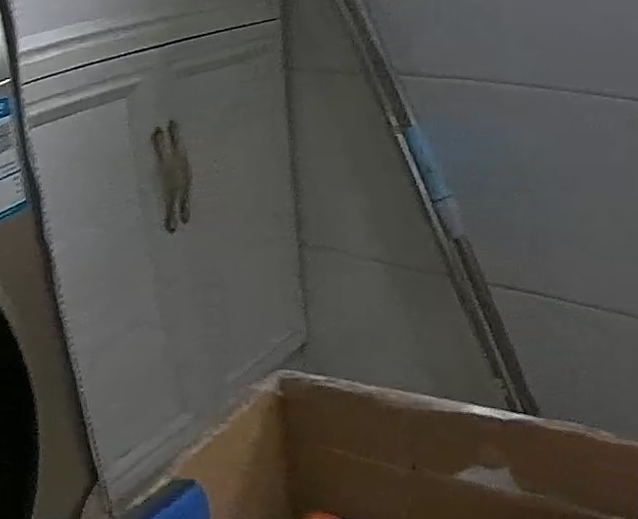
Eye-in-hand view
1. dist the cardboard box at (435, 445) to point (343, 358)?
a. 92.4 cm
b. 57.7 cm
a
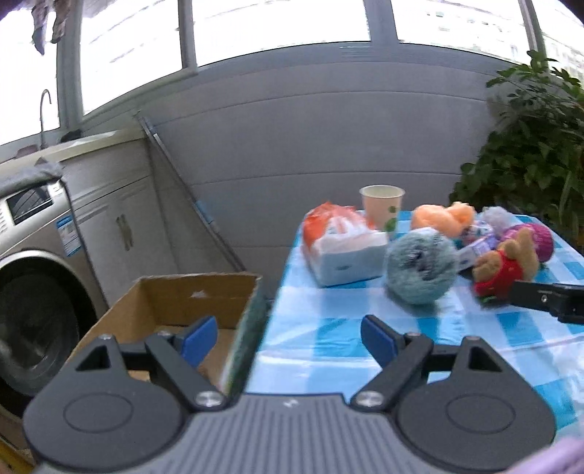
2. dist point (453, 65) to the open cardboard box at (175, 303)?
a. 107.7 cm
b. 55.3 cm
a
